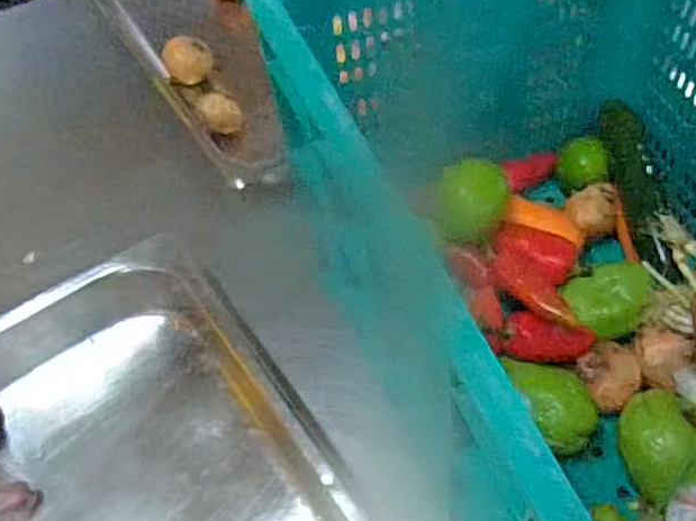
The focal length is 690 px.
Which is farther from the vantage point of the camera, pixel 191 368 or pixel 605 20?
pixel 191 368

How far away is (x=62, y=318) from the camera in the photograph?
2.086ft

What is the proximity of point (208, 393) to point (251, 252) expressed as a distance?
135mm

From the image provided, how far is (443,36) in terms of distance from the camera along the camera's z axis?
0.535 metres

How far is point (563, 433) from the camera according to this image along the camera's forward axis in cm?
48.4

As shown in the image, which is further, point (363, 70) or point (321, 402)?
point (321, 402)

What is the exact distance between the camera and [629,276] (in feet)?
1.746

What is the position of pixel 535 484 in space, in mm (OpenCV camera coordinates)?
(136, 161, 484)

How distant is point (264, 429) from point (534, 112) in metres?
0.366

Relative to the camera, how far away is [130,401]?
62.7cm

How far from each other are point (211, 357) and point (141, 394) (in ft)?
0.215

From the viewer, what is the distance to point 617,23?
1.811 ft

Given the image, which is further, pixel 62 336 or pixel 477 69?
pixel 62 336

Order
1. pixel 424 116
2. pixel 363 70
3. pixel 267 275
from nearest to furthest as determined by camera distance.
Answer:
pixel 363 70 → pixel 424 116 → pixel 267 275

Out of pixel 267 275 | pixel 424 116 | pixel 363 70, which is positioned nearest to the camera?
pixel 363 70

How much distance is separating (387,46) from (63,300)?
1.139 feet

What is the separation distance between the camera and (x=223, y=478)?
1.906 feet

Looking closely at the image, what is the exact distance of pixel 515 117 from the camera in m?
0.619

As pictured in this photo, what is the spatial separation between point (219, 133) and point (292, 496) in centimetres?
39.1

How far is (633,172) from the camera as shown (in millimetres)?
585

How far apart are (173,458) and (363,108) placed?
0.325 m

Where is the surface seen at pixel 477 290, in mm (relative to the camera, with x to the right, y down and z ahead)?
(106, 24, 549)

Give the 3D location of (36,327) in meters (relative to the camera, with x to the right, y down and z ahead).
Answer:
(-0.256, 0.055, 0.633)
